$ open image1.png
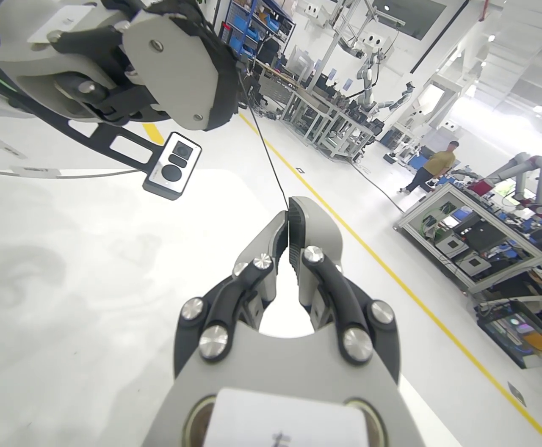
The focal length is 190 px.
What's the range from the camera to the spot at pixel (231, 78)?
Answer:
0.11m
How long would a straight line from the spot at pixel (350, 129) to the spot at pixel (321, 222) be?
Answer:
4.08m
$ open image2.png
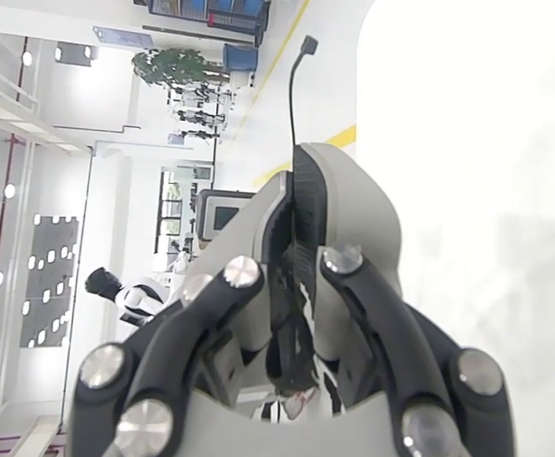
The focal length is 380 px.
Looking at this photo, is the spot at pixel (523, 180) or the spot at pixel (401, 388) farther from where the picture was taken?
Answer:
the spot at pixel (523, 180)
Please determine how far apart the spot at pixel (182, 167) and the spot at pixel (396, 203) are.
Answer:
7.01m
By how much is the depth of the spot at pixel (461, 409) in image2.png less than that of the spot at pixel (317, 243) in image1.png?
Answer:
0.03m
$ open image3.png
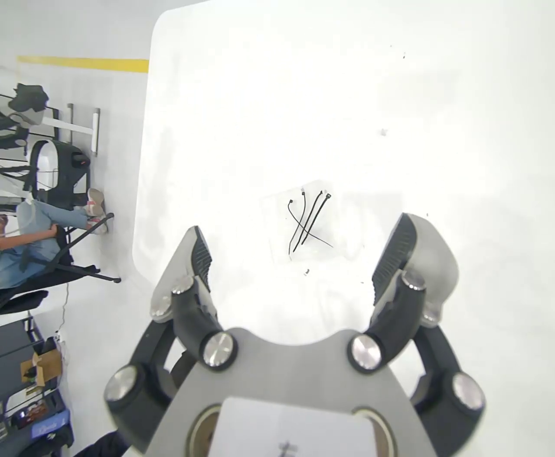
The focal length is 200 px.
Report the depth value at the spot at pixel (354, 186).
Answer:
0.24m
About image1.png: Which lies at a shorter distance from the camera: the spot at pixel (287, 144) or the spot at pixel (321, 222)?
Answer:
the spot at pixel (321, 222)
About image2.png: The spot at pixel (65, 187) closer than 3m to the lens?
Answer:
no
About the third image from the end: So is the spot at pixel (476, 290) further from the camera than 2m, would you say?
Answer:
yes
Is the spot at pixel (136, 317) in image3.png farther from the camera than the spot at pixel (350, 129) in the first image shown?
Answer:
no
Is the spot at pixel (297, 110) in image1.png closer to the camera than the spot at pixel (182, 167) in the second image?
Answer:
yes
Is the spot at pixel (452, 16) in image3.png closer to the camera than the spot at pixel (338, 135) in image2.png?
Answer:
yes
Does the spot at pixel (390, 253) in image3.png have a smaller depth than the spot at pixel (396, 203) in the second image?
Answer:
yes
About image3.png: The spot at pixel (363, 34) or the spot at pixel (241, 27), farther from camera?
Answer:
the spot at pixel (241, 27)
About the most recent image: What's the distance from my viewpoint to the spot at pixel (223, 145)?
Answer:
0.34m
